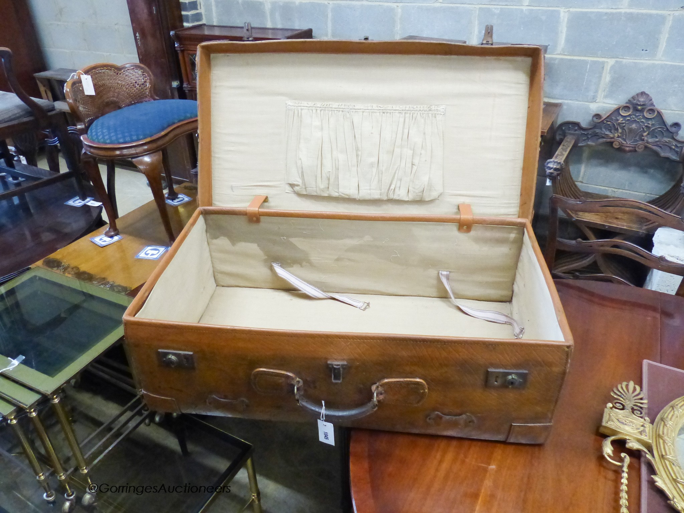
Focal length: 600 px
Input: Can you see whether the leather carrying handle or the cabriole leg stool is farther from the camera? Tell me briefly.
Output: The cabriole leg stool is the more distant one.
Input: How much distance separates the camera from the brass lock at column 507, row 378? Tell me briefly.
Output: Estimated at 87.1 cm.
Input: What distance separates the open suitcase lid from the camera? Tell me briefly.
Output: 118.7 cm from the camera.
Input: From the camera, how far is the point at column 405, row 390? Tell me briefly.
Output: It's roughly 90.3 cm from the lens.
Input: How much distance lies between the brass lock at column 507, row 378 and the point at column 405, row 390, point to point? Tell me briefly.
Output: About 14.9 cm, straight-line.
